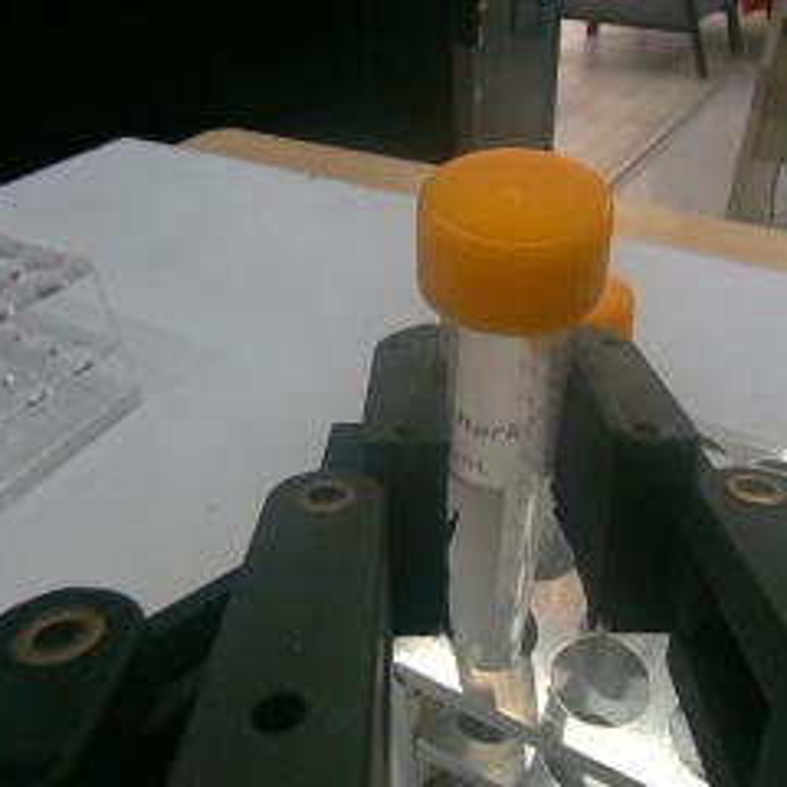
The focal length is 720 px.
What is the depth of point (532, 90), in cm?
189.2
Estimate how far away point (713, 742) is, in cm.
6.9
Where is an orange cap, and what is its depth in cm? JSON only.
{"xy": [513, 211], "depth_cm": 6.7}
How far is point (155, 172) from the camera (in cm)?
54.2
